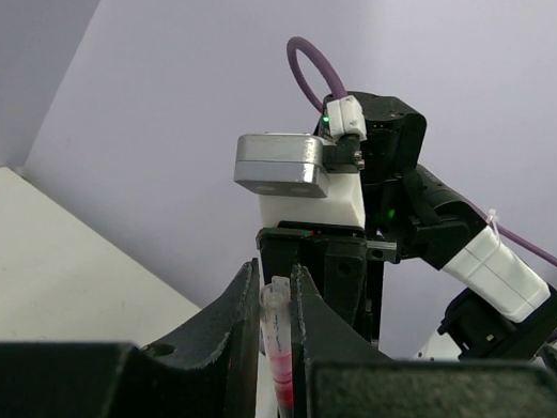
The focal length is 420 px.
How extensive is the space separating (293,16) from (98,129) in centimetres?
43.2

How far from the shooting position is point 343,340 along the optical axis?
0.081m

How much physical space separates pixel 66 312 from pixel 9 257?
0.433 ft

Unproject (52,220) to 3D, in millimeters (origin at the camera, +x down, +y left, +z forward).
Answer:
(22, 420, 793)

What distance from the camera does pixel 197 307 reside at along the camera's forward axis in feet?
2.757

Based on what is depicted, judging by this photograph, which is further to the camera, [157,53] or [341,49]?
[157,53]

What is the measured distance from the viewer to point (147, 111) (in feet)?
2.666

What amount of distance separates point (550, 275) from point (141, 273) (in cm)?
77.8

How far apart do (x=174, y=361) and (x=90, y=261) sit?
77.2 cm

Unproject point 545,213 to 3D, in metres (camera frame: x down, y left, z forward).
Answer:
(0.008, -0.483, 0.731)

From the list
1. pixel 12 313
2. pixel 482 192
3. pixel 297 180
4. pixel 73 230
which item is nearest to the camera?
pixel 297 180

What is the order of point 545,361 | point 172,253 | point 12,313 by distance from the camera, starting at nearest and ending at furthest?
point 12,313 < point 545,361 < point 172,253

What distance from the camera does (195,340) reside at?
0.263 ft

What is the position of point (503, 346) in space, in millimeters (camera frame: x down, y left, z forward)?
(154, -251, 450)

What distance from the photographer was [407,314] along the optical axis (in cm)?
81.5

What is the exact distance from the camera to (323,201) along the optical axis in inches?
9.06

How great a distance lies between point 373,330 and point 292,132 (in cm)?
55.0

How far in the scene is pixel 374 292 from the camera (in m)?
0.258

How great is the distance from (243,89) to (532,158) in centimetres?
52.8

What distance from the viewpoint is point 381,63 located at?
0.719m

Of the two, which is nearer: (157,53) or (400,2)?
(400,2)

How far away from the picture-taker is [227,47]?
0.757 m

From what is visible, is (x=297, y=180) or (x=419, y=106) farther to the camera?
(x=419, y=106)
